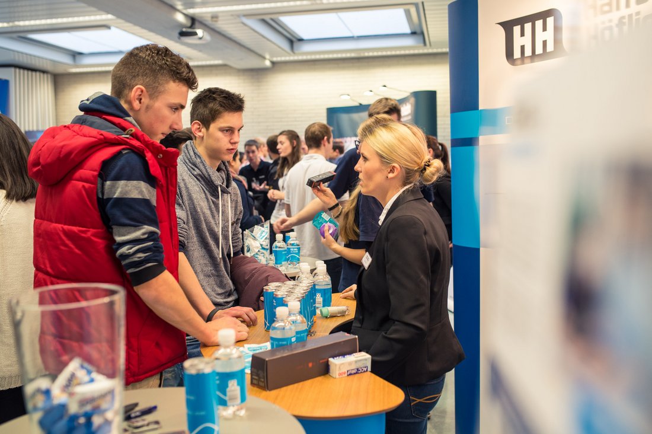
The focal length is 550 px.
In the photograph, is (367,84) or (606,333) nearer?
(606,333)

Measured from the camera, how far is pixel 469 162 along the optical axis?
247 centimetres

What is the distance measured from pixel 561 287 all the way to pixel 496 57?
3.23 ft

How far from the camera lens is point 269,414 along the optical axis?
49.9 inches

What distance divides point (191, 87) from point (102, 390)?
1325 mm

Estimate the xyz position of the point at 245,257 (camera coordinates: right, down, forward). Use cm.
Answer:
(-38, 19, 258)

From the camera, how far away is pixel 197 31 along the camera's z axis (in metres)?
8.24

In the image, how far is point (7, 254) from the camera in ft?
7.48

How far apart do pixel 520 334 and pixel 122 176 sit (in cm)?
165

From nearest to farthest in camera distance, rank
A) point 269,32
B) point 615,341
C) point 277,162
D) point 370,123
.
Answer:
point 615,341
point 370,123
point 277,162
point 269,32

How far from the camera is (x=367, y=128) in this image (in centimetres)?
226

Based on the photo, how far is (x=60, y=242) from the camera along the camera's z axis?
5.14 feet

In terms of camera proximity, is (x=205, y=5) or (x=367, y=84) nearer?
(x=205, y=5)

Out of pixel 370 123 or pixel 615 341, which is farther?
pixel 370 123

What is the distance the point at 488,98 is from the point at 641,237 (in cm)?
90

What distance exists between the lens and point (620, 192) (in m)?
1.80

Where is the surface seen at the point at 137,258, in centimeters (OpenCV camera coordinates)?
(-52, 12, 152)

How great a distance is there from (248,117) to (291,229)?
770 cm

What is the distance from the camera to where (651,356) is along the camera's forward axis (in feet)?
5.68

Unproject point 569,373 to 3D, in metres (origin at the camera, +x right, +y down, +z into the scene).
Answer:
(0.90, 0.57, 2.03)

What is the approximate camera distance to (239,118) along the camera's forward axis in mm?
2570

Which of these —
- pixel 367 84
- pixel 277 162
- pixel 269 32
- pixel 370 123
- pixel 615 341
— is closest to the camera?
pixel 615 341

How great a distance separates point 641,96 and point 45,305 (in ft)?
5.68
